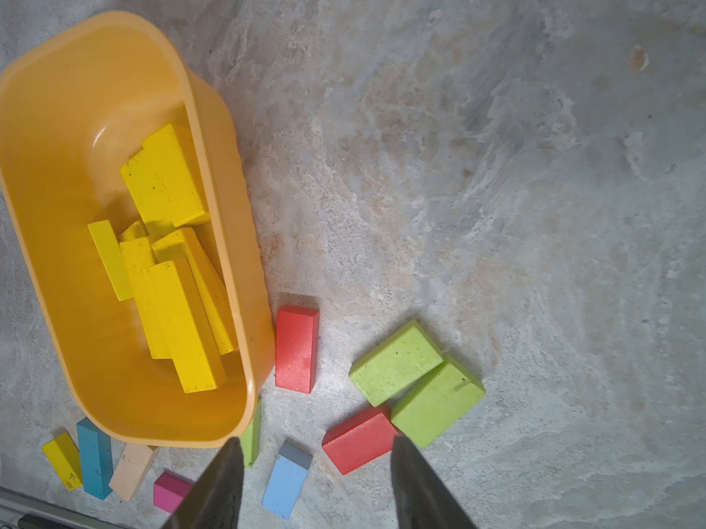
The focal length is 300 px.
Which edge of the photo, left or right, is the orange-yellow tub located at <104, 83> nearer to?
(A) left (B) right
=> A
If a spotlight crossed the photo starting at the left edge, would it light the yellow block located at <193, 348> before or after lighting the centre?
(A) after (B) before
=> B
